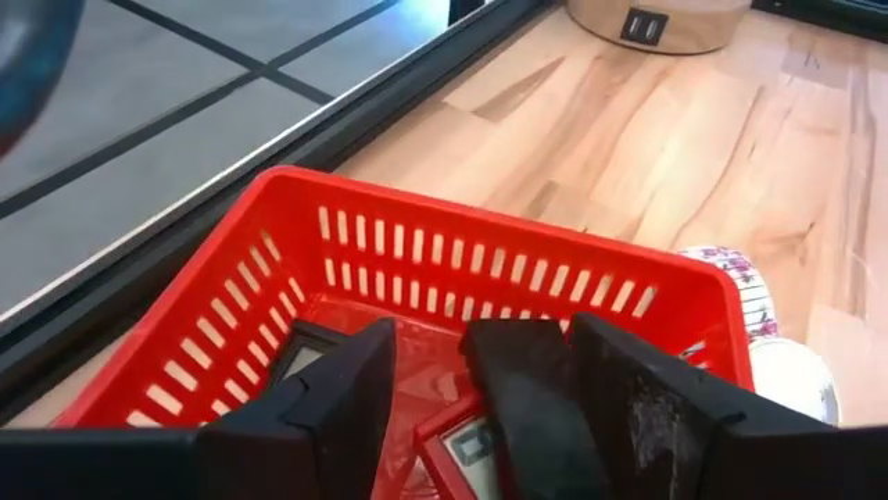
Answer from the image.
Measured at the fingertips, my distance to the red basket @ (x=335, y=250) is eight centimetres.
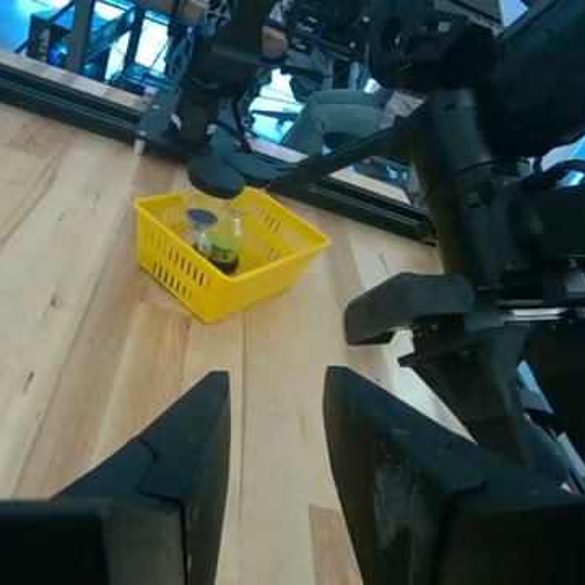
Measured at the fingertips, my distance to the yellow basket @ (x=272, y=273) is thirty-two centimetres.
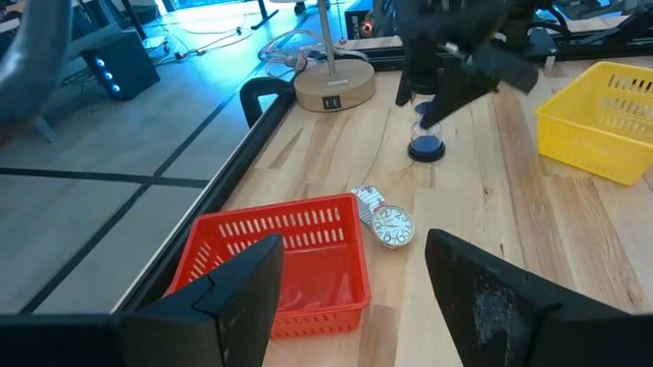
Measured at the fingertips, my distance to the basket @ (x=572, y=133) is thirty-two centimetres.
